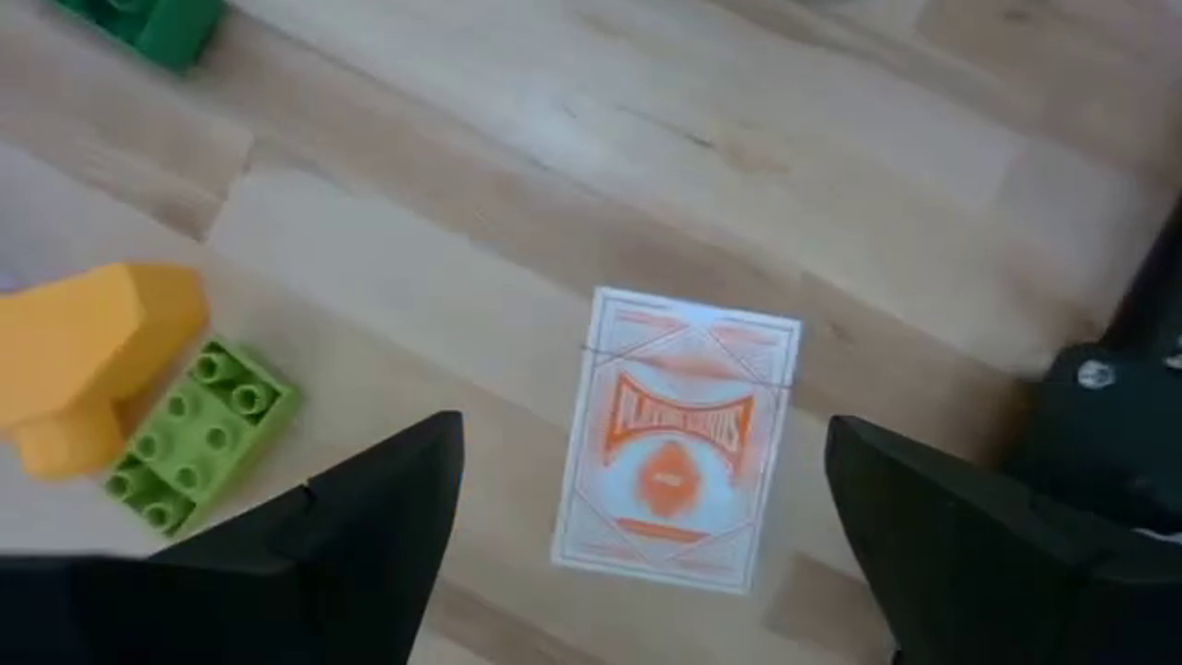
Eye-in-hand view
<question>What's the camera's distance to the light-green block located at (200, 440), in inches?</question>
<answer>7.5 inches</answer>
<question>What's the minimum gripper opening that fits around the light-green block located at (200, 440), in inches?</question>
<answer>1.3 inches</answer>
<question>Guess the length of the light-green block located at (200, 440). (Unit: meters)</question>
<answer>0.063 meters</answer>
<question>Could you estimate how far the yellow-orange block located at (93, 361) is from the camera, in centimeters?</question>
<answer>18.1 centimeters</answer>
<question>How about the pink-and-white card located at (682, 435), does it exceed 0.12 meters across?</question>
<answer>no</answer>
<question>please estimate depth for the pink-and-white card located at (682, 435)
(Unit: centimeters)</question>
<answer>20.7 centimeters</answer>
